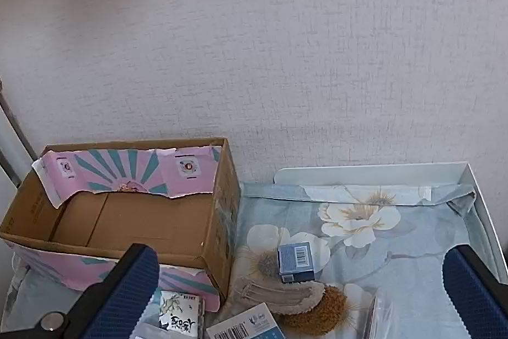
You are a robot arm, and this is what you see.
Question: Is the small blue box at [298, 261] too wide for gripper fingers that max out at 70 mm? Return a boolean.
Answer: False

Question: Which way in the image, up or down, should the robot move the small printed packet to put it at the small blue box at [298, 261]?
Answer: Up.

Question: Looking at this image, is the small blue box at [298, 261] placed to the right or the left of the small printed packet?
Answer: Right.

